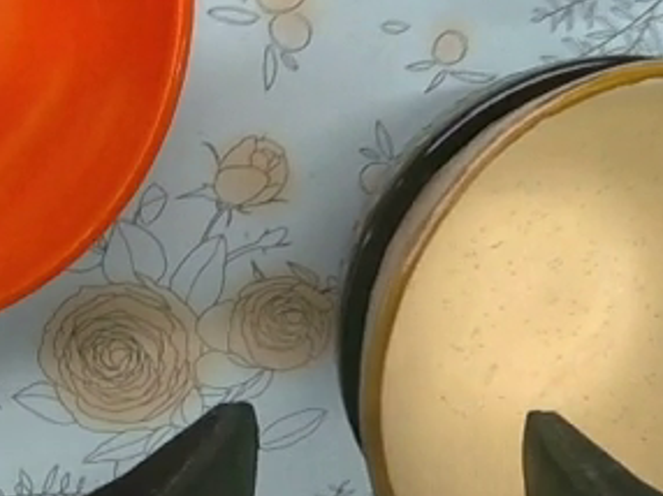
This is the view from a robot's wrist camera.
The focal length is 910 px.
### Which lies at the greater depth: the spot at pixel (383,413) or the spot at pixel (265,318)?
spot at pixel (265,318)

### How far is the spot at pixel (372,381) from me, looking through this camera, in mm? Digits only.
156

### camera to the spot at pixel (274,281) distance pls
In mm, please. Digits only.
235

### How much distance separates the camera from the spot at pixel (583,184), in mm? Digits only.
202

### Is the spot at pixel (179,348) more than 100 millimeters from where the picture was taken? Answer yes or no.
yes

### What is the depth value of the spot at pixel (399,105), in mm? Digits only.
228

